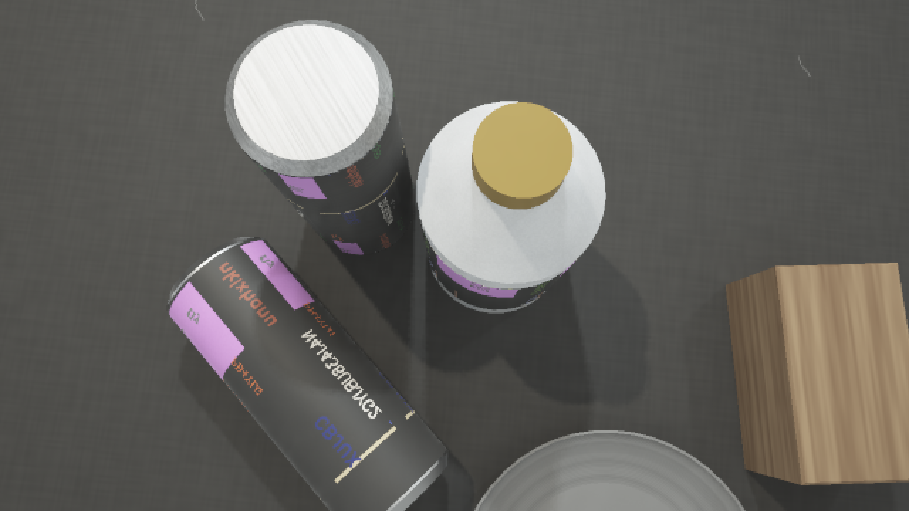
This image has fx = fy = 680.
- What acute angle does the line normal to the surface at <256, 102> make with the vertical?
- 0°
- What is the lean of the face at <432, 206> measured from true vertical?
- 37°
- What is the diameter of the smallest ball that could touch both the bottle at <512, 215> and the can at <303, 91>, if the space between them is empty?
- 1 centimeter
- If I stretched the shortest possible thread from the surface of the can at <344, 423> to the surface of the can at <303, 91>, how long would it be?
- 2 centimeters
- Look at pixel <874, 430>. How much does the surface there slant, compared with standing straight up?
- 90°
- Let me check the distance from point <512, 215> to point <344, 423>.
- 11 centimeters
